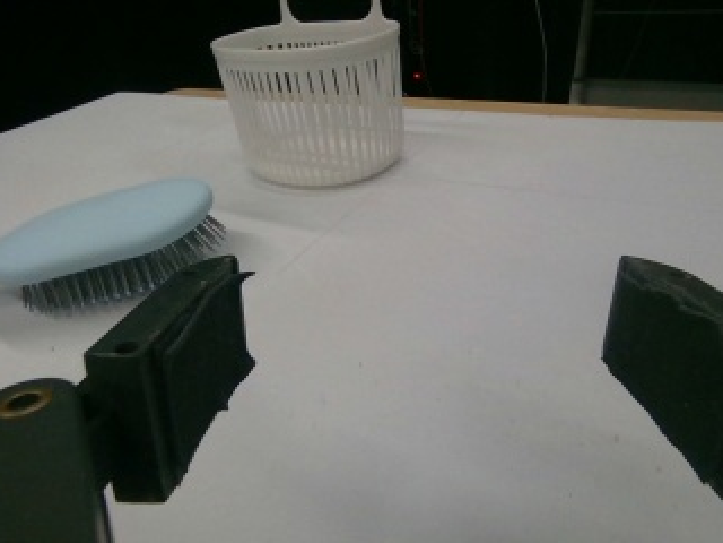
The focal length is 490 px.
Quick sanity check: the surface at x=459, y=123 more than 40 inches out from the camera?
A. No B. Yes
A
What's the camera's distance to the surface at x=231, y=489?
A. 0.8 inches B. 6.4 inches C. 1.7 inches D. 3.3 inches
B
Give me the range from the camera to the surface at x=120, y=132.
A. 21.1 inches B. 31.0 inches
A
what depth is the surface at x=315, y=234 at
A. 7.0 inches B. 4.2 inches C. 2.5 inches D. 11.7 inches
D
How far is the surface at x=120, y=132 away from the surface at x=559, y=211?
A. 18.3 inches B. 11.1 inches
A
Could you estimate how far the surface at x=364, y=335 is from the camera?
A. 4.0 inches B. 8.5 inches
B
When you look at this picture and think about how far things are from the camera, which would you say is nearer, the surface at x=649, y=148 or the surface at x=559, y=211?
A. the surface at x=559, y=211 B. the surface at x=649, y=148
A
